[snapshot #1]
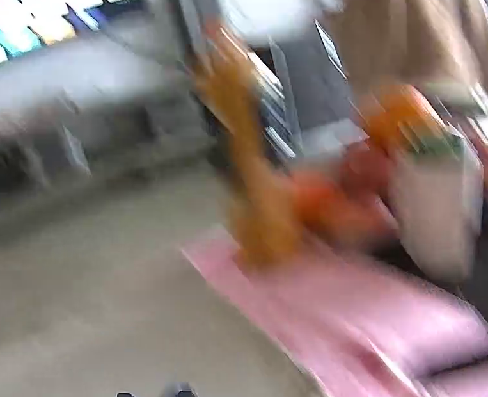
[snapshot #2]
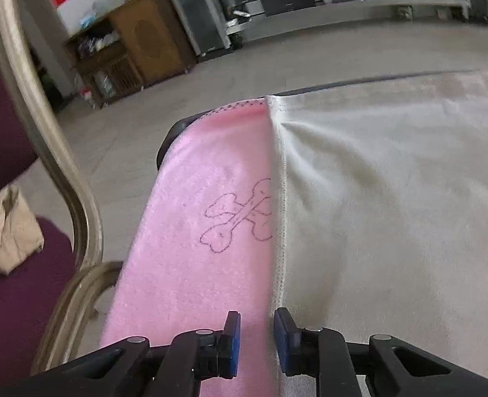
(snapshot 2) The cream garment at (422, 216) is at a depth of 0.5ft.
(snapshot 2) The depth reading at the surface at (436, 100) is 0.8ft.
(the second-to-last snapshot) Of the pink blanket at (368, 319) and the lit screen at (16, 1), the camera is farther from the lit screen.
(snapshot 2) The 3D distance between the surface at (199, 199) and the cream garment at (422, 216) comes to 0.5ft.
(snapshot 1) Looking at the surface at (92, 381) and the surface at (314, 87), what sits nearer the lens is the surface at (92, 381).
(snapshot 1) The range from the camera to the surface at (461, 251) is 1.6ft.
